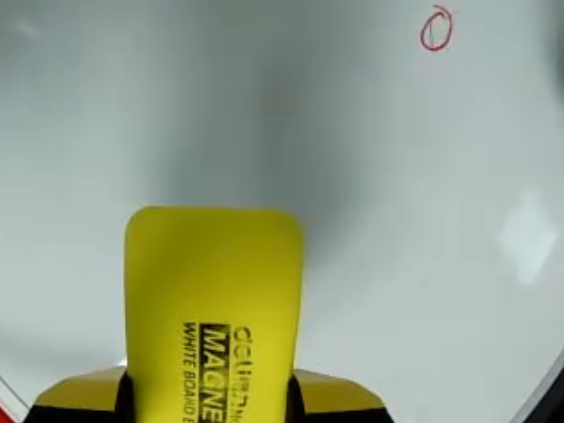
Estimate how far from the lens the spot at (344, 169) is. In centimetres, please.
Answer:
Roughly 19.5 centimetres.
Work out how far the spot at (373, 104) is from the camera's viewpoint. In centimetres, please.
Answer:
Roughly 19.9 centimetres.
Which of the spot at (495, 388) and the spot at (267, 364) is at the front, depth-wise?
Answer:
The spot at (267, 364).
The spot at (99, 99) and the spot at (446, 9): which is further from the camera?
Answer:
The spot at (446, 9).
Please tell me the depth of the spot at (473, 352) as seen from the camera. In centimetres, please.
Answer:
Roughly 21.2 centimetres.
